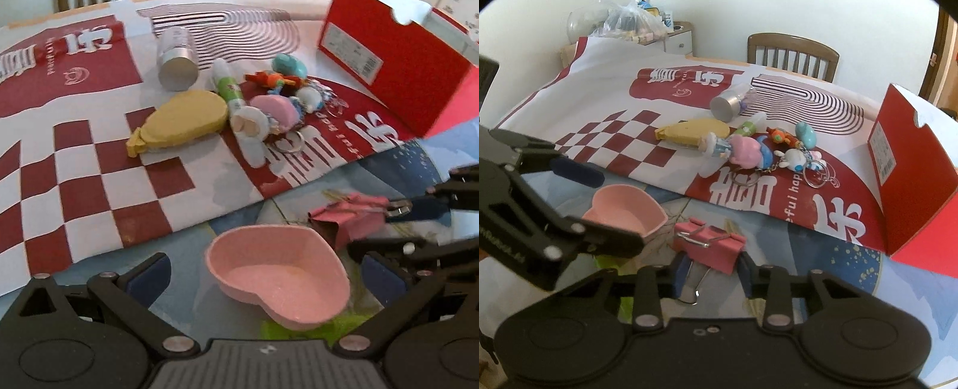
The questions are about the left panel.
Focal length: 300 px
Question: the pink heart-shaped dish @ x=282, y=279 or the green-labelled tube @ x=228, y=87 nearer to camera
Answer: The nearer one is the pink heart-shaped dish.

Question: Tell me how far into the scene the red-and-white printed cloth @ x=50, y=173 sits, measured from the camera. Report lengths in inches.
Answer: 7.4 inches from the camera.

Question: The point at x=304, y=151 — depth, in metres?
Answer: Looks like 0.246 metres.

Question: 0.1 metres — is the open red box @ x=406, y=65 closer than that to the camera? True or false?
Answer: false

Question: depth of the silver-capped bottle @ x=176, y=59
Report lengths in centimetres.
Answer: It's about 24.6 centimetres away.

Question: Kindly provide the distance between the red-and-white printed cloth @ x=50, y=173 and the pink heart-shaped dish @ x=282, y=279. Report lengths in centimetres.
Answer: Just about 17.6 centimetres.

